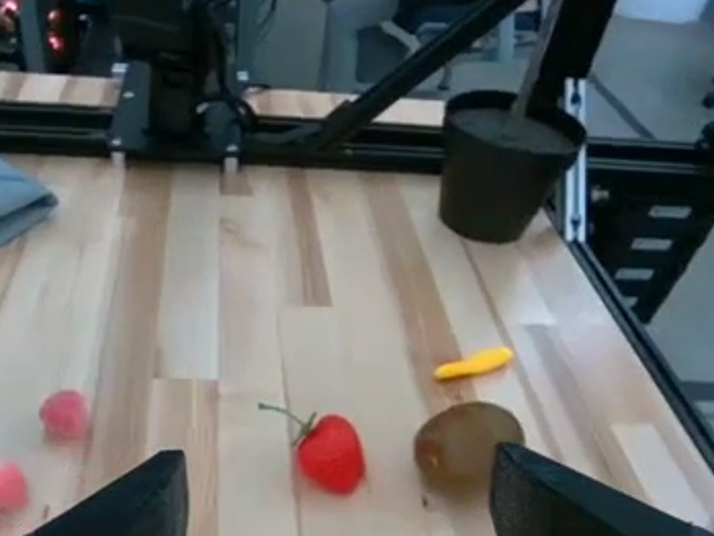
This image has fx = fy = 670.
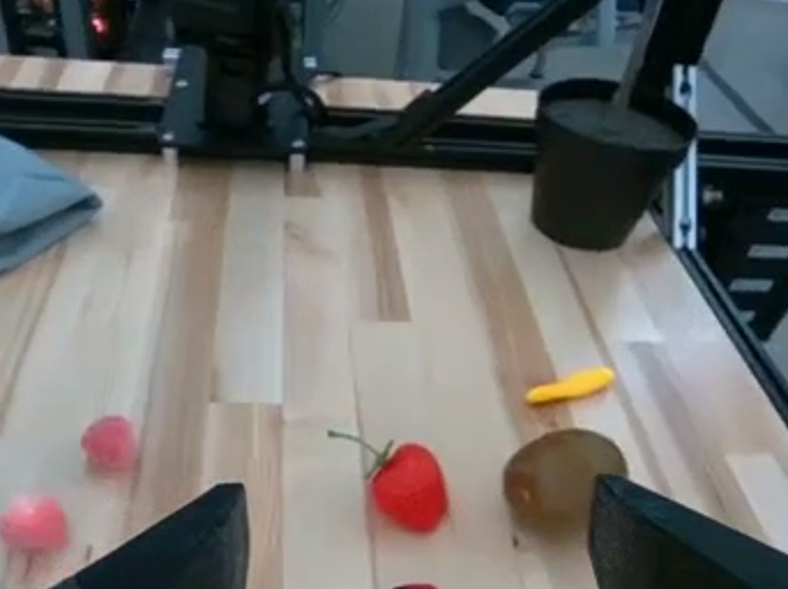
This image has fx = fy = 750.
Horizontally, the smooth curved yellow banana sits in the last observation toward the right.
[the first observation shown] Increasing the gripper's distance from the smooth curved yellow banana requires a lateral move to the left.
